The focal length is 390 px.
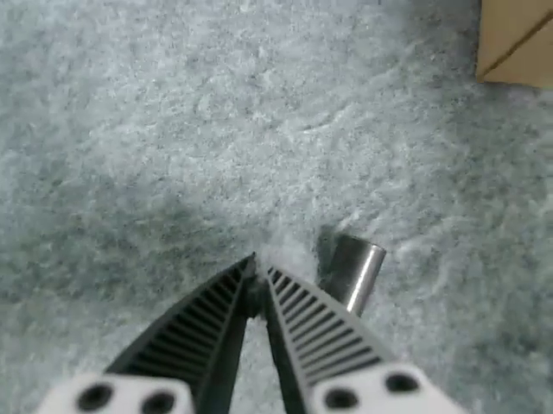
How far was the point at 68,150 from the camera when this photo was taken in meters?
0.165

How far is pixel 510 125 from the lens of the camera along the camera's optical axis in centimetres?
15.9

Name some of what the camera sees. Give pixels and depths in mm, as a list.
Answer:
- grey metal sleeve [354, 275]: 141 mm
- grey carpet [173, 129]: 164 mm

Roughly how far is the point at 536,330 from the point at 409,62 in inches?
4.62

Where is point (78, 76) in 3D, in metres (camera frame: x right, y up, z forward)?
(-0.085, 0.056, 0.169)

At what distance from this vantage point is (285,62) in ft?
0.544

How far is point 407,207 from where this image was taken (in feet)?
0.514

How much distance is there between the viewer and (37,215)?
16.2cm

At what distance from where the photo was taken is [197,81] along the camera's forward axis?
166 millimetres

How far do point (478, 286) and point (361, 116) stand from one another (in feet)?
0.267

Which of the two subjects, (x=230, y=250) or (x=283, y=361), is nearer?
(x=283, y=361)

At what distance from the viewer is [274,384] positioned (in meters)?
0.151

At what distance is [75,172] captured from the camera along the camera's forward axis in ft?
0.536

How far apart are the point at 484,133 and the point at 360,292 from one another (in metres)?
0.083

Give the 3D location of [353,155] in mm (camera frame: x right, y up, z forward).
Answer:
(32, 21, 160)

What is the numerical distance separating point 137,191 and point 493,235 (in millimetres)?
144

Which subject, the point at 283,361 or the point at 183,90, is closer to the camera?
the point at 283,361
